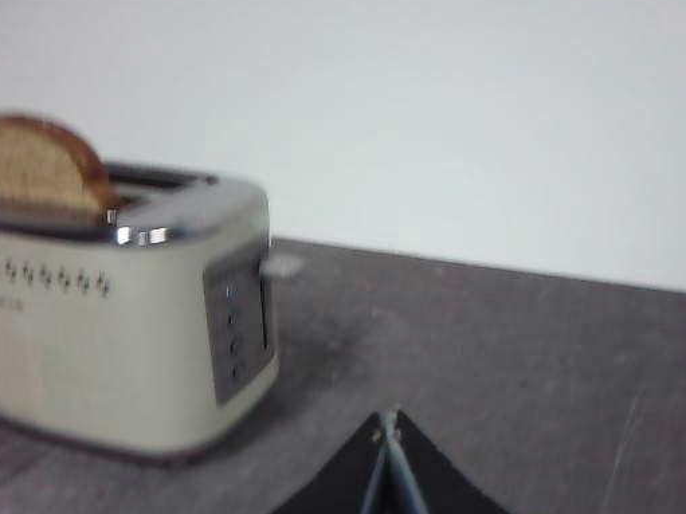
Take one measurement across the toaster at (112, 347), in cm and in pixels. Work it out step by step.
Physical span ≈ 21.6 cm
Endpoints: (112, 164), (112, 447)
Span in the image = 447 − 164 = 283 px
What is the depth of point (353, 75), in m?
0.76
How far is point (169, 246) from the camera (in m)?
0.35
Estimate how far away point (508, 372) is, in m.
0.56
